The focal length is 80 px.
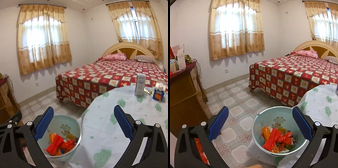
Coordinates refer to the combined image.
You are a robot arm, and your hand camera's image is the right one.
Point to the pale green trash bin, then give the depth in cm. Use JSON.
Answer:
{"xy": [260, 124], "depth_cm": 32.9}

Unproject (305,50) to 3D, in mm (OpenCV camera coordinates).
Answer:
(1418, -933, 1747)

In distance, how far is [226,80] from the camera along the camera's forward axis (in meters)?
1.916

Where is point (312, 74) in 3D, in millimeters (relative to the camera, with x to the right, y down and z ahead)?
(570, -93, 620)

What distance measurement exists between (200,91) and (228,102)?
641mm

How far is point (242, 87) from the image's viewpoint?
1776 mm

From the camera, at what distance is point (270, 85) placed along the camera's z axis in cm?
107.0

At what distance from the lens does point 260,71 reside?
114.3cm

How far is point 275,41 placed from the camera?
247.0 cm

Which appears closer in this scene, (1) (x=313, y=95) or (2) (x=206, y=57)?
(1) (x=313, y=95)

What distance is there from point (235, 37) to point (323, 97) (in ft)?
6.215

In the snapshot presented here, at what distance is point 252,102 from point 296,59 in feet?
3.996

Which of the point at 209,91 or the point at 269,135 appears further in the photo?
the point at 209,91

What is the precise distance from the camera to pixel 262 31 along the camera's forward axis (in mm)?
1935

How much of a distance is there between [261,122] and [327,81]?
2.194 ft

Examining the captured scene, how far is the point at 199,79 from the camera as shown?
4.212 feet

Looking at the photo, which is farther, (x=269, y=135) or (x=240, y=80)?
(x=240, y=80)

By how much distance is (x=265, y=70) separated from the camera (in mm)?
1050
